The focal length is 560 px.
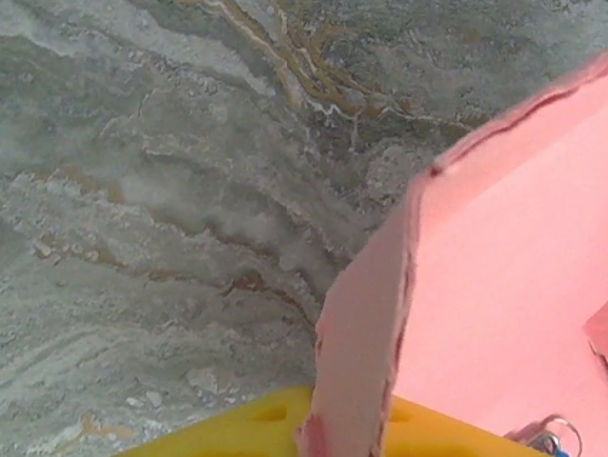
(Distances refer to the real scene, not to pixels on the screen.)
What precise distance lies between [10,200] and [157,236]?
0.042 meters

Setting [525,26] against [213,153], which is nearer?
[213,153]

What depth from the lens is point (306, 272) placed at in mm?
196

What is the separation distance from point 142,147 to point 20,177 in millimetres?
35

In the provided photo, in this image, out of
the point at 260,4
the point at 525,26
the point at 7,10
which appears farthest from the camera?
the point at 525,26

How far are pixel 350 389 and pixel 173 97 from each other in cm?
13.8

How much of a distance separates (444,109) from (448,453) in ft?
0.580

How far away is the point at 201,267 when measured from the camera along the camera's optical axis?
0.181 meters

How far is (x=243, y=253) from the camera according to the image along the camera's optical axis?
0.613 feet

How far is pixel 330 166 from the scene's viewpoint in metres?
0.202

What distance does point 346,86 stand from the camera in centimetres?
20.7

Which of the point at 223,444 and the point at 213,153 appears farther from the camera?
the point at 213,153

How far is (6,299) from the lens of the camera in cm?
15.8

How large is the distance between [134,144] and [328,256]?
75mm

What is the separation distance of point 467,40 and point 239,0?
0.101 metres

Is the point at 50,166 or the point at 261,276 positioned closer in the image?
the point at 50,166

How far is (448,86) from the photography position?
0.227 m

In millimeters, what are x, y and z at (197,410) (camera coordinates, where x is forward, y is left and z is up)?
(178, 33, -57)

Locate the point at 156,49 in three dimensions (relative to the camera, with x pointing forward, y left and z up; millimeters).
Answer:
(179, 47, 58)

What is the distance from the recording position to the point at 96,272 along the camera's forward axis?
0.168 metres

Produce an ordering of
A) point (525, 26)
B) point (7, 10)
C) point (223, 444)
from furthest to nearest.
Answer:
point (525, 26)
point (7, 10)
point (223, 444)

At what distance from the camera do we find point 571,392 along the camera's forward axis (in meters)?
0.235

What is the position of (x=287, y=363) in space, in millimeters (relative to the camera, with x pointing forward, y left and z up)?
(191, 5, -45)
